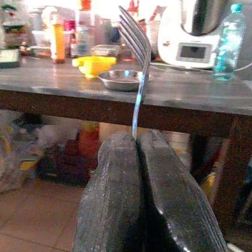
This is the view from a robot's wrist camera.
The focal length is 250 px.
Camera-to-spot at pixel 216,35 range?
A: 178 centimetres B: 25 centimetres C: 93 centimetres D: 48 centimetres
C: 93 centimetres
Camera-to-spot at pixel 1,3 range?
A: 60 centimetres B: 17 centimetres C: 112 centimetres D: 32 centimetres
C: 112 centimetres
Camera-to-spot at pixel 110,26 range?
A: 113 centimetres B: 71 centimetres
A: 113 centimetres
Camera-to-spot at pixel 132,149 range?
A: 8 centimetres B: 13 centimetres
A: 8 centimetres
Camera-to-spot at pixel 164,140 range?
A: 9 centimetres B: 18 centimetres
A: 9 centimetres
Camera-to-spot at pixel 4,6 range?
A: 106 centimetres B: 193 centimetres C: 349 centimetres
A: 106 centimetres
